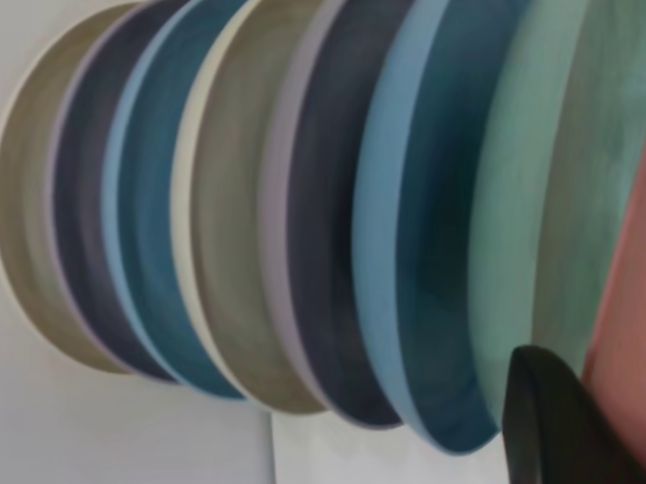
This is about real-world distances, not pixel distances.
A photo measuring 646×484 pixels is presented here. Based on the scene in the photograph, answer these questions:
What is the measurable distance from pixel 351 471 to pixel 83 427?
190 mm

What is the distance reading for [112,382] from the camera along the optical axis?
0.40m

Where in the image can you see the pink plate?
[629,306]

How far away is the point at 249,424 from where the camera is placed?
1.586 feet

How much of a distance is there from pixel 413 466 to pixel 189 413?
159mm

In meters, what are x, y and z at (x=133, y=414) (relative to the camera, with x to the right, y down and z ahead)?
(-0.122, 0.112, 0.410)

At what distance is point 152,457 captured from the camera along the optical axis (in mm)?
418

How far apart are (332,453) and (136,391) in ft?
0.50

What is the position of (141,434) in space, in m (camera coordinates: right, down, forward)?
(-0.118, 0.126, 0.414)

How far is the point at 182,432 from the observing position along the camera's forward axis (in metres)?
0.44

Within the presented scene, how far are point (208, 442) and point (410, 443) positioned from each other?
0.475ft

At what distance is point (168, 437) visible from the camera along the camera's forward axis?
0.43m

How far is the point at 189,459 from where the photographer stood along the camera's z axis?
1.450 ft

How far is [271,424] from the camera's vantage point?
0.49 meters

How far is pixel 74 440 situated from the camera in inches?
14.98
